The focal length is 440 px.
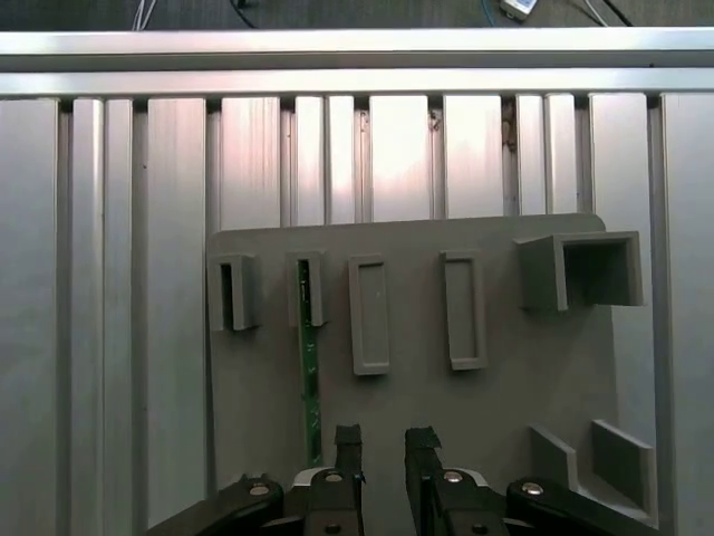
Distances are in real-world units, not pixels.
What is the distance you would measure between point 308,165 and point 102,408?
0.168 meters

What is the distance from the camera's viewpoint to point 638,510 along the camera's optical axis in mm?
189

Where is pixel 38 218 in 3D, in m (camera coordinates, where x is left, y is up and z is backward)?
(0.170, 0.030, -0.235)

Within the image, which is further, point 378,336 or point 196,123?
point 196,123

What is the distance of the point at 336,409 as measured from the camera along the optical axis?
0.224 m

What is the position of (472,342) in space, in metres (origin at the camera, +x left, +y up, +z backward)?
(-0.057, -0.033, -0.216)

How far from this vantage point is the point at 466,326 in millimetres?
216

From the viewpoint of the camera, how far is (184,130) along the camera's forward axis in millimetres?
237

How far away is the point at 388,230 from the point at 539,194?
85 mm

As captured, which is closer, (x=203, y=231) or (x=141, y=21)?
(x=203, y=231)

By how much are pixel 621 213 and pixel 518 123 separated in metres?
0.074

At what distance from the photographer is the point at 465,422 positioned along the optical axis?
22.4cm

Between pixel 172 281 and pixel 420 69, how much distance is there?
0.572ft

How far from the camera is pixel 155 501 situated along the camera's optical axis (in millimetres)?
229

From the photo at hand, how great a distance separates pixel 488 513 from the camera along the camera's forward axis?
94mm

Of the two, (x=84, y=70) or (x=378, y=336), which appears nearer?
(x=378, y=336)

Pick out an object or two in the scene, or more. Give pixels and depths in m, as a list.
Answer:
- slotted holder (304,290): 0.210 m
- fixture plate (502,336): 0.225 m

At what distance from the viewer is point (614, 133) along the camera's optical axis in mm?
237
